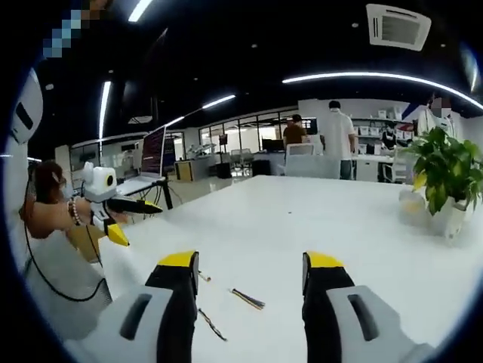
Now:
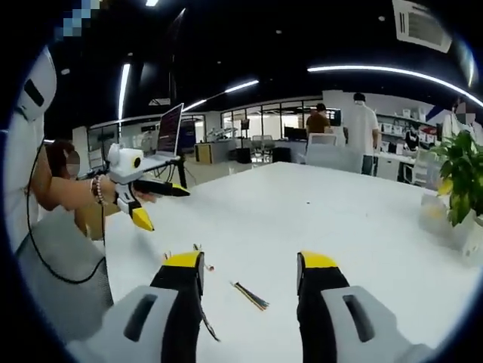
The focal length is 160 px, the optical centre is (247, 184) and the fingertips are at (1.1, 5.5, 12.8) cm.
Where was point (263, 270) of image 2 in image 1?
[256, 276]
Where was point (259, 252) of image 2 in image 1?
[250, 261]
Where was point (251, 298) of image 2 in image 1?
[248, 300]
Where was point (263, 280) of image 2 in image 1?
[257, 285]
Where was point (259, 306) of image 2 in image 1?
[257, 306]
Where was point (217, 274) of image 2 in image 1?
[215, 284]
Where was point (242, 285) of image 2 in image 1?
[239, 290]
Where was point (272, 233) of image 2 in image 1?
[260, 243]
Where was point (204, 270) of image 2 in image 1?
[201, 279]
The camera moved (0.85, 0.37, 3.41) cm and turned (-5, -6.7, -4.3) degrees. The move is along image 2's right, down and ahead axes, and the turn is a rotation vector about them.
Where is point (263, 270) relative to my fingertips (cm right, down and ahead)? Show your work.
In image 1: (256, 276)
Lens distortion: too large to triangulate
Depth ≈ 25.9 cm
Right of the camera ≈ 3.0 cm
Down from the camera ≈ 15.4 cm
From the fingertips = (right, down, depth) − fingertips = (3.0, 15.4, 25.9) − (1.1, 5.5, 12.8) = (1.9, 9.9, 13.1) cm
Between the fingers? no
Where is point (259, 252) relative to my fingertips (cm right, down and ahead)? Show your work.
In image 1: (250, 261)
Lens distortion: small
With the camera's turn undone = (250, 261) rotated by (5, 6.7, 4.3) degrees = (263, 246)
Disparity in y = 246 − 252 = -6 px, too small to triangulate
Depth ≈ 30.5 cm
Right of the camera ≈ 2.6 cm
Down from the camera ≈ 13.8 cm
From the fingertips = (right, down, depth) − fingertips = (2.6, 13.8, 30.5) − (1.1, 5.5, 12.8) = (1.5, 8.3, 17.7) cm
Between the fingers? no
